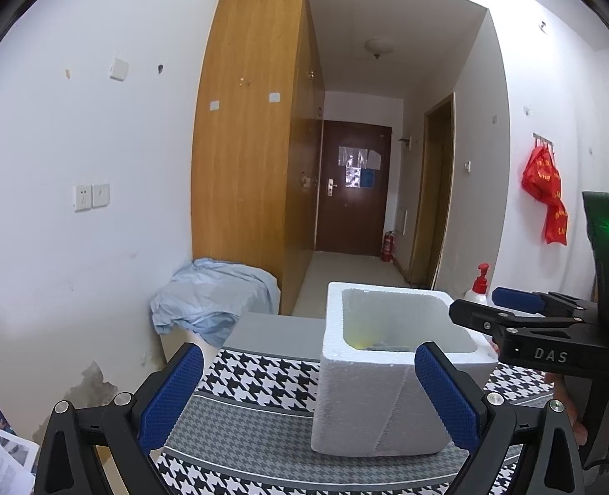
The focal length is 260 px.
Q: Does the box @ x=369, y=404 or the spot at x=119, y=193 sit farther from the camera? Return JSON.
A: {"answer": "spot at x=119, y=193"}
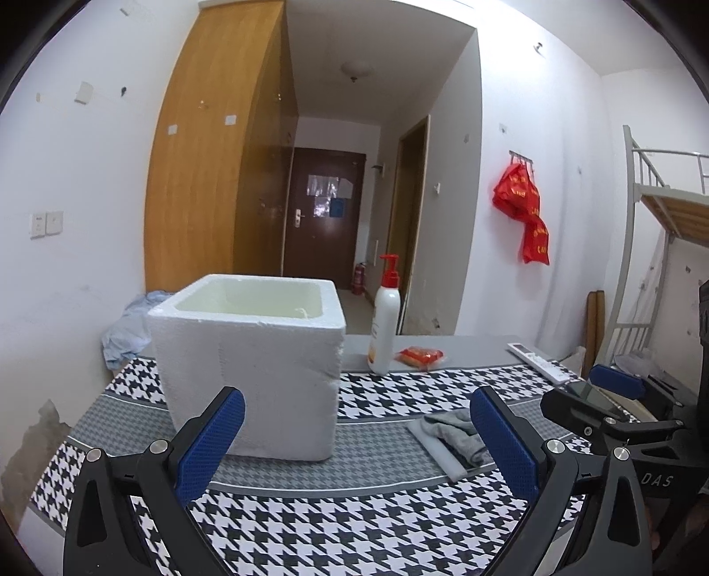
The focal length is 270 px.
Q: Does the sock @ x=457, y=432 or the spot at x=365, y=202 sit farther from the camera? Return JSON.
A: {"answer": "spot at x=365, y=202"}
